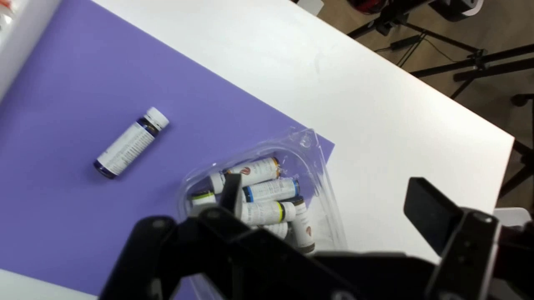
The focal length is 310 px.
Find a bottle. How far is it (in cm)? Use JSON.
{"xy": [139, 134], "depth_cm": 29.1}
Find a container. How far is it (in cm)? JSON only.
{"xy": [295, 149], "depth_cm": 37.5}
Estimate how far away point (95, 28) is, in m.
0.295
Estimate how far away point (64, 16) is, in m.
0.285
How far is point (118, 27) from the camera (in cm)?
30.2
